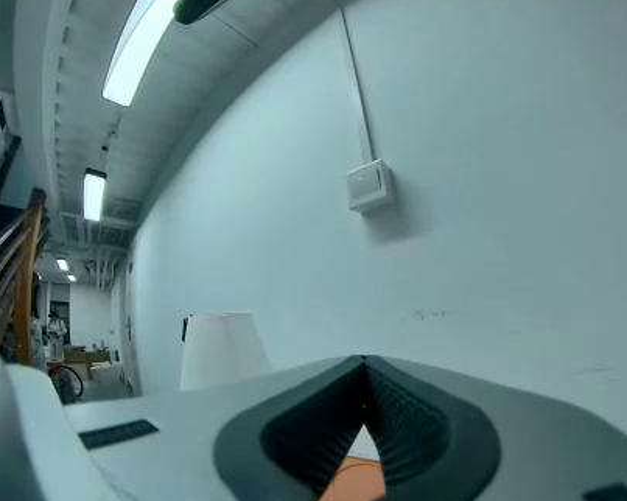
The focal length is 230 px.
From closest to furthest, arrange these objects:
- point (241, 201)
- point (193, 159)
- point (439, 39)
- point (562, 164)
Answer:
point (562, 164)
point (439, 39)
point (241, 201)
point (193, 159)

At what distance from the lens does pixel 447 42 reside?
0.368 metres

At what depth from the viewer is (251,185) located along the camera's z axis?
32.12 inches

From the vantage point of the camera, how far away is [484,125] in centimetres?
31.6

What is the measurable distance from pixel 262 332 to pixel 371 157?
1.826ft

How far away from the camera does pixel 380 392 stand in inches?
3.43

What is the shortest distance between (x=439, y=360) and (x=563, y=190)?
1.136 feet

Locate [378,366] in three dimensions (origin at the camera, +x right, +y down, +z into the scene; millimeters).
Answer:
(27, 51, 94)

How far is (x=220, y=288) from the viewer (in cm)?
89.0

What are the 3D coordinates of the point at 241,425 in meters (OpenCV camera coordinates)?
(-0.022, 0.050, 0.060)

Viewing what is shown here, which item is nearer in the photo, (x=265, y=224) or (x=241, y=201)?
(x=265, y=224)

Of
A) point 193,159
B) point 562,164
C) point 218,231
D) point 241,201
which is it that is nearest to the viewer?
point 562,164

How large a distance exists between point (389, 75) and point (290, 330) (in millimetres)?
690

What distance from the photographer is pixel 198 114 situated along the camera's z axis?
1.575 meters

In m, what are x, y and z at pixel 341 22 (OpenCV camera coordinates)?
(0.058, -0.811, 0.631)

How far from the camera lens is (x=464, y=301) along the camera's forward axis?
0.326 m

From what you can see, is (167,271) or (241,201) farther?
(167,271)

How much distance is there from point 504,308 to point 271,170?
0.718 m

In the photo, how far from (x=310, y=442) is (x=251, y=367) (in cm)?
43.6

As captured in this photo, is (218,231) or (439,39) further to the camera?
(218,231)

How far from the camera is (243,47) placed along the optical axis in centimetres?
115.3

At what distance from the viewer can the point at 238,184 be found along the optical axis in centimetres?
88.4

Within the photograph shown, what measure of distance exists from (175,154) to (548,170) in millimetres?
2302
